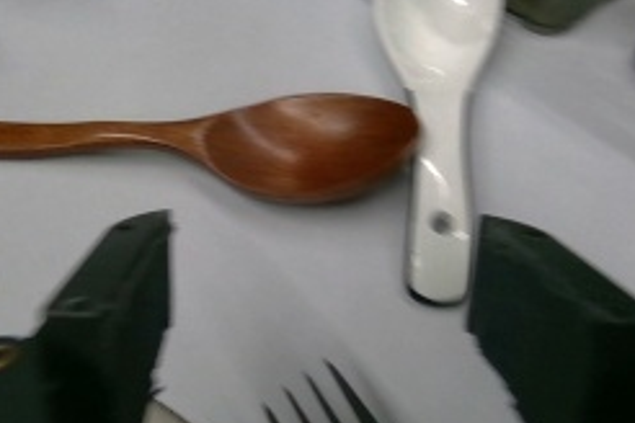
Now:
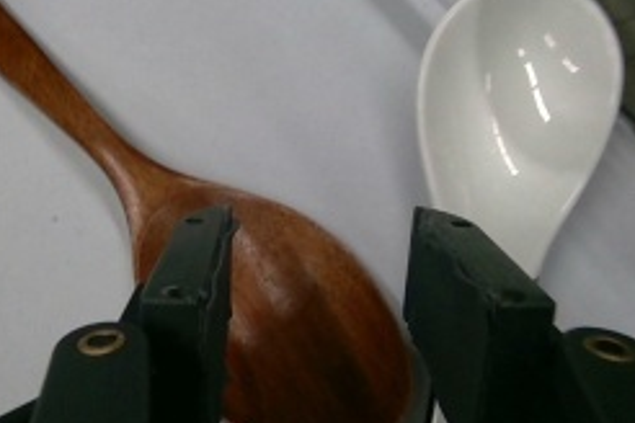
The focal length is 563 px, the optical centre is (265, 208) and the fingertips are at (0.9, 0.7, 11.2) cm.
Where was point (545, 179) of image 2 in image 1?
[466, 51]
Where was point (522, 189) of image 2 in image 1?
[452, 61]
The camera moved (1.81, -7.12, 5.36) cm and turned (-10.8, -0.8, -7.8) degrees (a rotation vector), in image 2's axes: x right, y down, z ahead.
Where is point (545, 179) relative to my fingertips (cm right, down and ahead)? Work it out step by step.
Match in image 1: (466, 51)
Lens distortion: small
Corrected for the turn = (466, 51) rotated by (10.8, 0.8, 7.8) degrees = (518, -39)
Parallax in y = -39 - 179 = -218 px
Pixels from centre = -39 - 208 = -247 px
Depth = (focal length * move down - pixels from centre * move ahead) / parallax = (563 * (-7.12) - (-247) * 5.36) / (-218) = (-4008.56 - (-1323.92)) / (-218) = -2684.64 / (-218) = 12.3 cm
Right of the camera = (x - centre x) * depth / focal length = (545 - 265) * 12.3 / 563 = 6.1 cm
Down from the camera = (y - centre y) * depth / focal length = (179 - 208) * 12.3 / 563 = -0.6 cm
From the fingertips = (right, down, depth) - fingertips = (6.1, -0.6, 12.3) - (0.9, 0.7, 11.2) = (5.2, -1.3, 1.1) cm
Between the fingers? no
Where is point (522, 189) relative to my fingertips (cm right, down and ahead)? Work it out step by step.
Match in image 1: (452, 61)
Lens distortion: small
Corrected for the turn = (452, 61) rotated by (10.8, 0.8, 7.8) degrees = (501, -30)
Parallax in y = -30 - 189 = -219 px
Pixels from centre = -30 - 208 = -238 px
Depth = (focal length * move down - pixels from centre * move ahead) / parallax = (563 * (-7.12) - (-238) * 5.36) / (-219) = (-4008.56 - (-1275.68)) / (-219) = -2732.88 / (-219) = 12.5 cm
Right of the camera = (x - centre x) * depth / focal length = (522 - 265) * 12.5 / 563 = 5.7 cm
Down from the camera = (y - centre y) * depth / focal length = (189 - 208) * 12.5 / 563 = -0.4 cm
From the fingertips = (right, down, depth) - fingertips = (5.7, -0.4, 12.5) - (0.9, 0.7, 11.2) = (4.8, -1.1, 1.3) cm
Between the fingers? no
